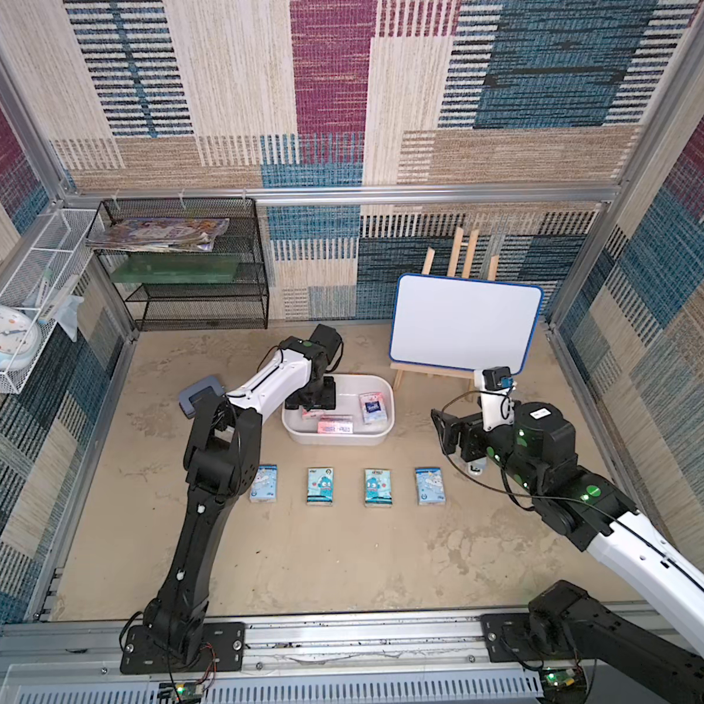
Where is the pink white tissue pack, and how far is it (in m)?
(325, 426), 0.927 m
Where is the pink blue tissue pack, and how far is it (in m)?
(374, 409), 1.015 m
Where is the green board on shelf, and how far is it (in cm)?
(135, 267), 101.7 cm
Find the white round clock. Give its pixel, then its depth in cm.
(3, 337), 68.6 cm
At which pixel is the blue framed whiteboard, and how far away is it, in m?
(435, 320), 0.954 m
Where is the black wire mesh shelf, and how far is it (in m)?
(188, 263), 1.085 m
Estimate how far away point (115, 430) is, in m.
1.033
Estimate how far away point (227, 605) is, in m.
0.796
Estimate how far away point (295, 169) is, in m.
0.932
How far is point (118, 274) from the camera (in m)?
0.937
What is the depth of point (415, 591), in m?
0.807
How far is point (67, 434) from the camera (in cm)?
96.7
